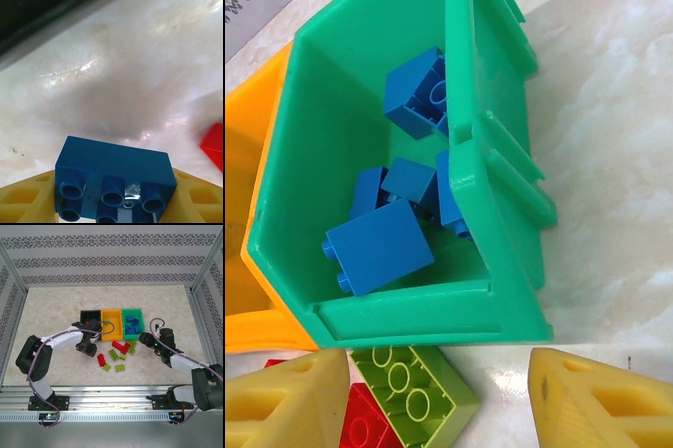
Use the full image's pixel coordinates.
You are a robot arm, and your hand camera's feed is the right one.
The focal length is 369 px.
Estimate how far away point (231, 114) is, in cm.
27.0
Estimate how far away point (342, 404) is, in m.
0.088
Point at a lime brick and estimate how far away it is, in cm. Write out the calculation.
Position in the image: (409, 388)
Opposite edges: (382, 410), (454, 368)
Apparent span = √((454 - 382)² + (410 - 368)²) = 83 px
Real span ≈ 3.7 cm
Depth = focal length · real span / apparent span = 369 · 3.7 / 83 = 16.4 cm
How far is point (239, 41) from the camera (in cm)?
55.8
